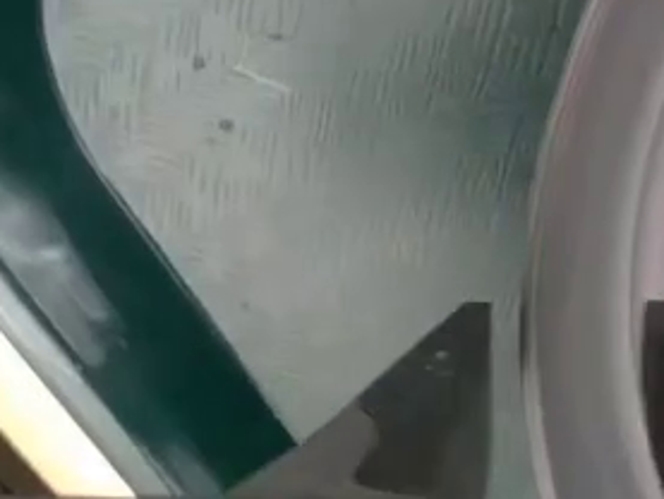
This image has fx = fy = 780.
Would you say the surface at (343, 303) is behind the surface at (655, 200), depth-wise, from the camera's view? yes
Checking: how far is the surface at (660, 267) from my camera right now? 11.4 cm
What is the distance between the camera and the surface at (39, 97)? 12.8 cm
Work out how far the surface at (461, 10) is from the camera's viewpoint. 11.6 cm
What is the distance between the camera and the surface at (624, 344)? 11.9 cm
what is distance of the surface at (403, 22) to the camera 11.9 cm
